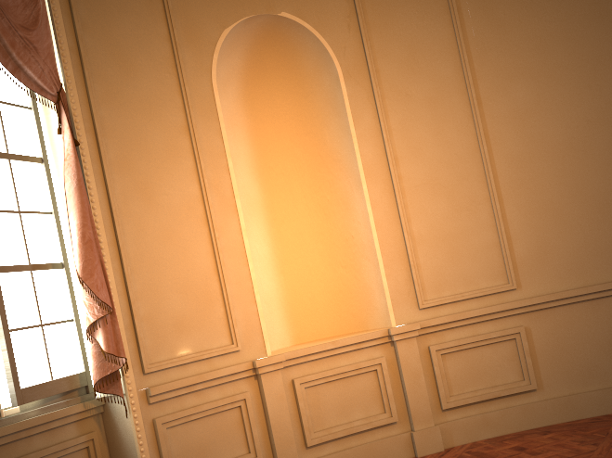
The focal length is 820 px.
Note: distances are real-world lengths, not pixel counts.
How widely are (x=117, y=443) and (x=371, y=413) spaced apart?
1731 mm

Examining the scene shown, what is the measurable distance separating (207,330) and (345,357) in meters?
1.01

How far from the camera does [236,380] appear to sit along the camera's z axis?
509cm

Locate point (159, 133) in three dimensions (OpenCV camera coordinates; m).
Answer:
(-0.90, -0.58, 5.09)

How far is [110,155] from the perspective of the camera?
483 centimetres

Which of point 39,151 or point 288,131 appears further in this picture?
point 288,131

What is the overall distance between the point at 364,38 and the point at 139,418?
118 inches

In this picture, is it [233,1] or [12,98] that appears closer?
[12,98]

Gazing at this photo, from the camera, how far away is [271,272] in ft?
19.1

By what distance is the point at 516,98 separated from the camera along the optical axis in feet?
19.2

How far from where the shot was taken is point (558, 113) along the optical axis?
581 cm

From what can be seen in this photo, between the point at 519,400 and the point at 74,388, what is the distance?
3.02 metres

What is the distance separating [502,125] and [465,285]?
1153mm

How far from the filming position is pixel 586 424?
5.47 meters

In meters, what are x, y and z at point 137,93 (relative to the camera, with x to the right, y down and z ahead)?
(-1.03, -0.83, 5.05)

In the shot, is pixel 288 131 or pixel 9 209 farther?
pixel 288 131

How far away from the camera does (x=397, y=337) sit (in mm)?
5551

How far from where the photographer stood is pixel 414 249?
5722 millimetres

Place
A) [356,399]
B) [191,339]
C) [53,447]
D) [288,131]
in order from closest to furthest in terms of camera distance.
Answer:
[53,447] → [191,339] → [356,399] → [288,131]

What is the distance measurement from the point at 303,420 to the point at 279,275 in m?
1.10

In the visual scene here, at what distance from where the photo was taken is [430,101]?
585cm

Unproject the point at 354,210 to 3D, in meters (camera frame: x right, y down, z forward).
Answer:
(0.34, -0.13, 5.82)

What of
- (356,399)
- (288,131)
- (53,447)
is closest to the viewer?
(53,447)
